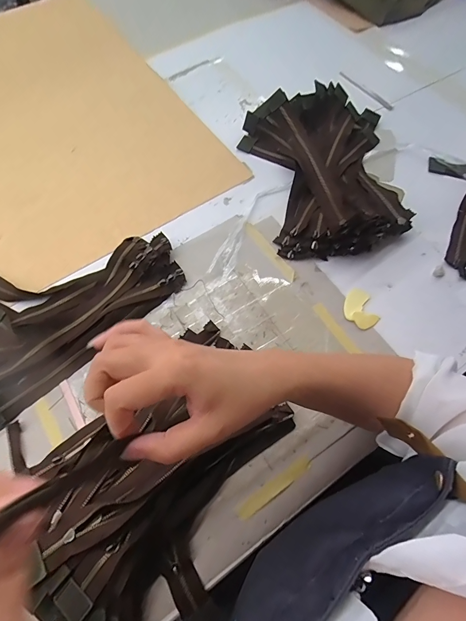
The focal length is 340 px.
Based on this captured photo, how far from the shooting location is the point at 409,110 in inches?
25.79

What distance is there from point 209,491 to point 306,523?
0.408 feet

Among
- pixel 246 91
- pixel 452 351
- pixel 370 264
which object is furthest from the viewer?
pixel 246 91

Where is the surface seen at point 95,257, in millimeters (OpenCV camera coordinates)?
(-215, -83, 529)

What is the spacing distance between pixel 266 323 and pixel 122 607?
35.4cm

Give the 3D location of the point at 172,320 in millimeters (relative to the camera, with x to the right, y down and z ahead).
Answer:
(-89, 15, 496)

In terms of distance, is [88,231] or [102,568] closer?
[102,568]

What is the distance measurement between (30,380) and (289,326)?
1.176ft

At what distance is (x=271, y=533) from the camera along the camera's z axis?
0.384 m

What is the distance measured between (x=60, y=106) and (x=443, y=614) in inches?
32.09

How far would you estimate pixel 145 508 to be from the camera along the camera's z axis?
1.156ft

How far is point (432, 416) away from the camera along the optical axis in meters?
0.313

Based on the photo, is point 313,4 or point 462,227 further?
point 313,4

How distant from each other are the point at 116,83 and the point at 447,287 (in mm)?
671

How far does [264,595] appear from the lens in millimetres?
253

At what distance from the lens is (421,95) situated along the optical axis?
0.613m

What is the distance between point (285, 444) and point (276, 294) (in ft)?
0.690

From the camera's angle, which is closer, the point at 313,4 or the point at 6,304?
the point at 6,304

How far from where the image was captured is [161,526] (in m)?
0.361

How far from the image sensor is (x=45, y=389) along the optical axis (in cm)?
45.5

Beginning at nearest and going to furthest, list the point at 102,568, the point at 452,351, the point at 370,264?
the point at 102,568
the point at 452,351
the point at 370,264

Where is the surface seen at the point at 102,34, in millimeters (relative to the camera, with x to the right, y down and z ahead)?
(-245, -519, 637)

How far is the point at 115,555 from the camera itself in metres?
0.335
